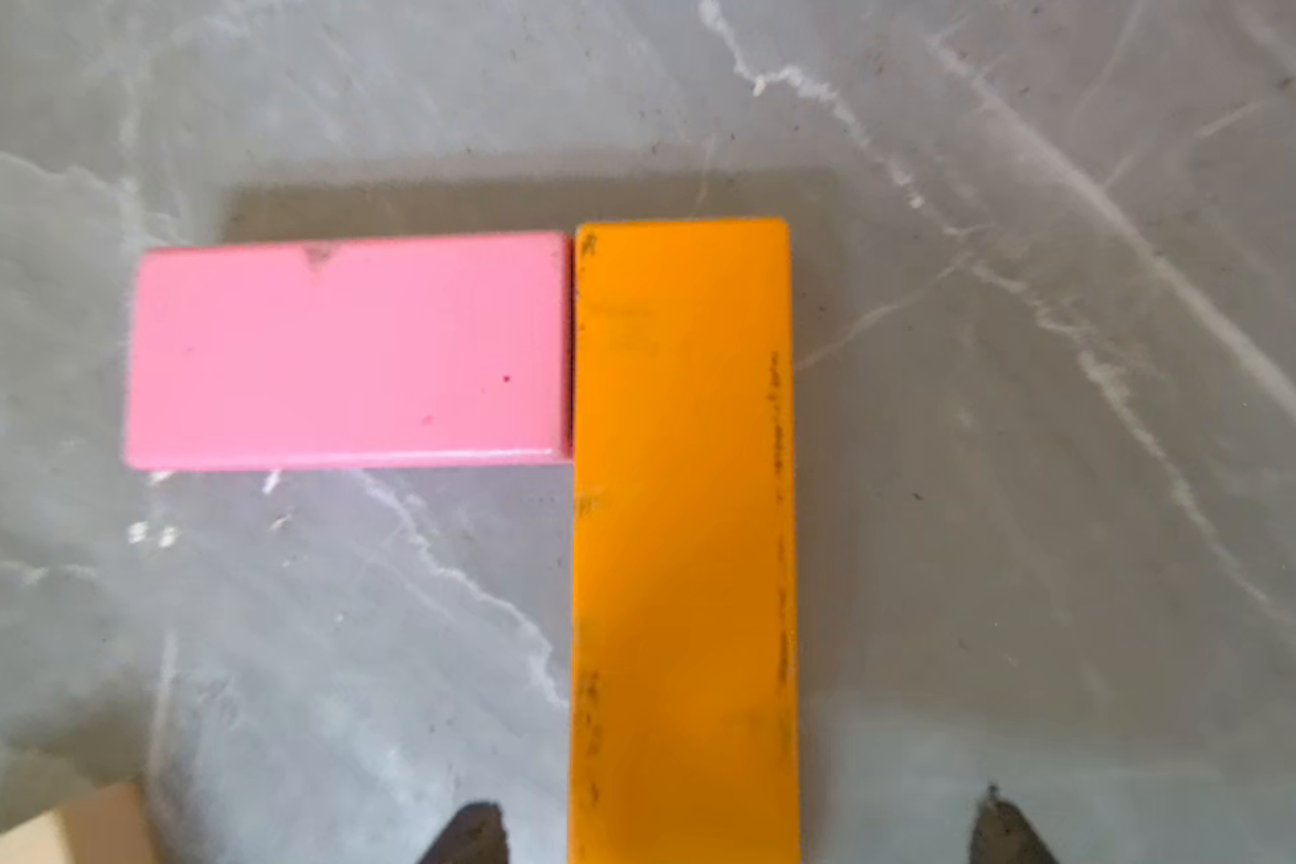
Depth to the pink wooden block located at (314, 354), please.
[A] 3.7 cm
[B] 2.1 cm
[C] 11.9 cm
[D] 6.6 cm
Answer: [C]
Compute the real length of the pink wooden block located at (314, 354).
[A] 6.0 cm
[B] 3.2 cm
[C] 1.7 cm
Answer: [A]
